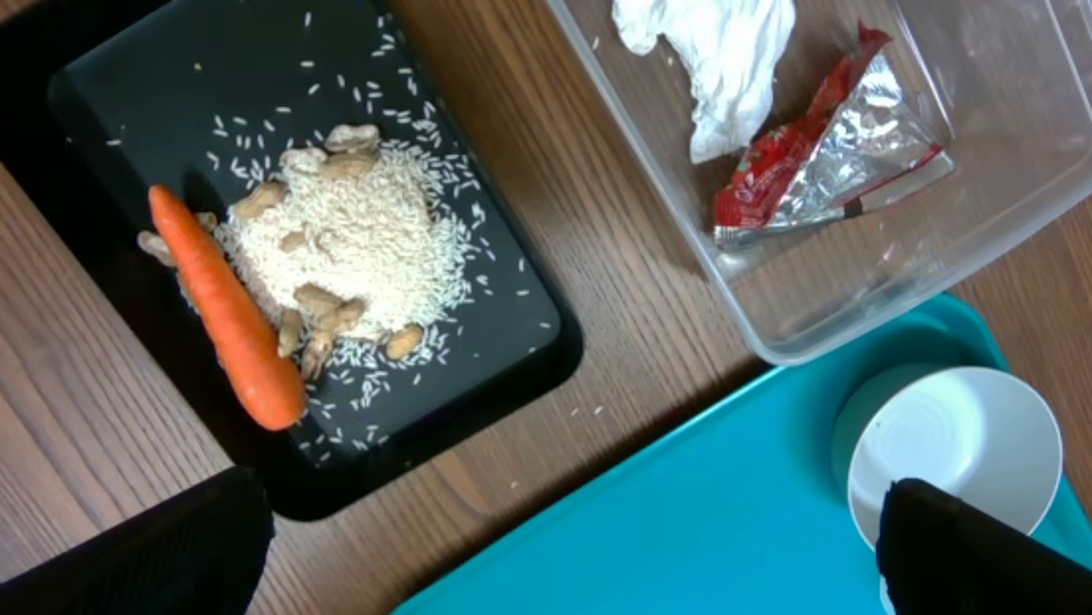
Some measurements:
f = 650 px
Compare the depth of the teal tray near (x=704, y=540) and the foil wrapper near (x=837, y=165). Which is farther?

the teal tray

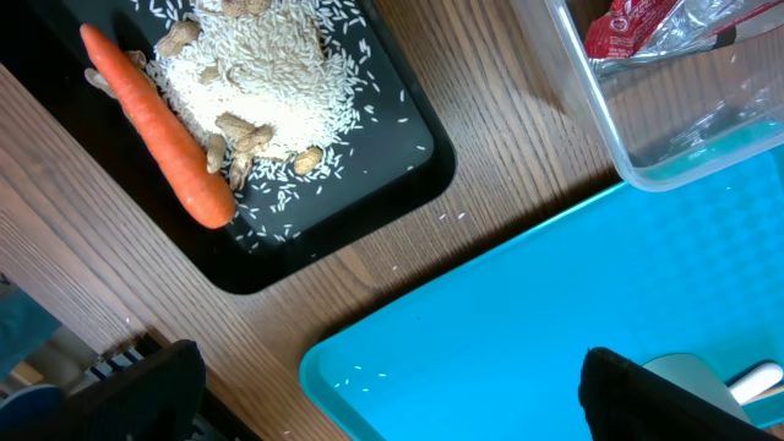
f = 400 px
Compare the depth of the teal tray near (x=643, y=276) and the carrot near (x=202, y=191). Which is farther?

the teal tray

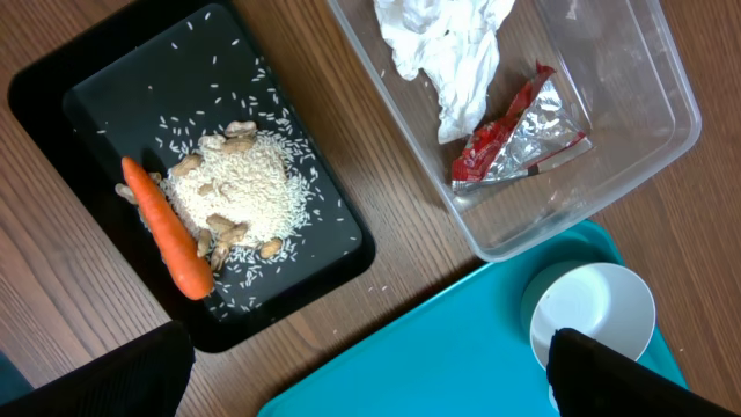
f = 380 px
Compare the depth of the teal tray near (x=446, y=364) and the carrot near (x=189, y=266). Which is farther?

the teal tray

